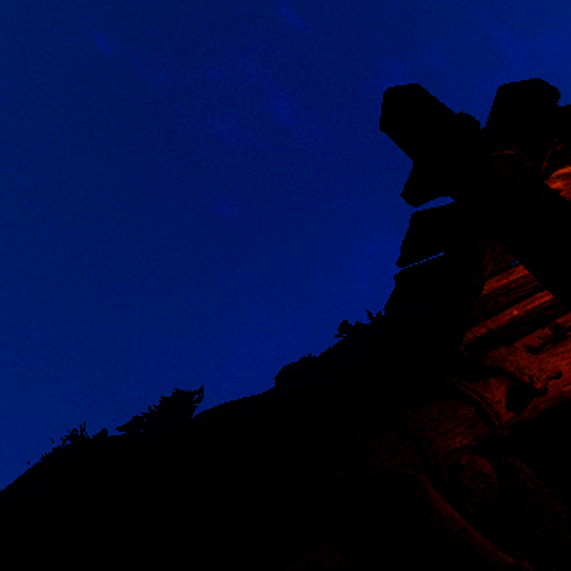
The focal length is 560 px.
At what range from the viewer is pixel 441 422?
3842mm

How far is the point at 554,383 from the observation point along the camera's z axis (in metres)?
4.11

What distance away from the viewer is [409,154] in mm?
2431

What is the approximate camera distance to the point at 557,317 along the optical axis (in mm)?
4891

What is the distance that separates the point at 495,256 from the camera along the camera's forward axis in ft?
10.1
